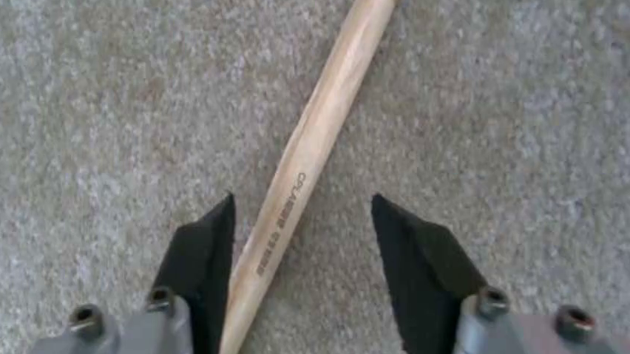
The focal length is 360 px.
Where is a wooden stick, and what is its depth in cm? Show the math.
Pixel: (305, 174)
Opposite edges: (272, 177), (311, 195)
Apparent size = sqrt((311 - 272)^2 + (195 - 177)^2) = 43 px
Physical size ≈ 1.6 cm
Depth = focal length * physical size / apparent size = 360 * 1.6 / 43 = 13.4 cm
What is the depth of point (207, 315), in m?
0.087
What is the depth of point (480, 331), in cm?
7.6
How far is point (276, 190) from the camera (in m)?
0.141
